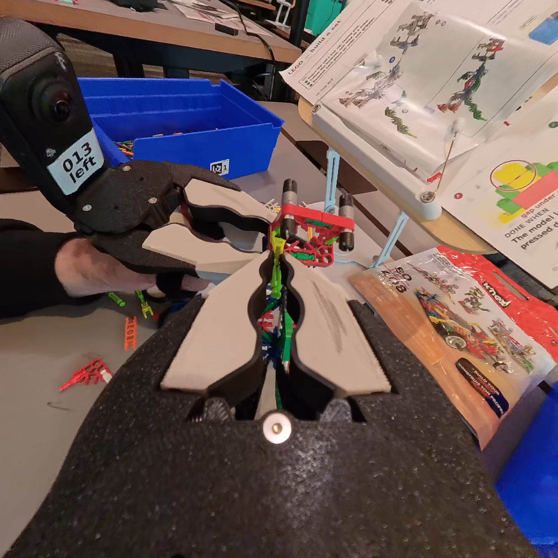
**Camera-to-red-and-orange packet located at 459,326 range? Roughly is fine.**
0.36 metres

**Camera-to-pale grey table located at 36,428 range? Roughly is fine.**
0.20 metres

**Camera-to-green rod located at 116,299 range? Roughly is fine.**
0.27 metres

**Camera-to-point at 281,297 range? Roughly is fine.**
0.16 metres

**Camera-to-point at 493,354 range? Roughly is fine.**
0.34 metres

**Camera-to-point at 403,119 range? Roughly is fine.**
0.25 metres

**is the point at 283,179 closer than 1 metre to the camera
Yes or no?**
Yes

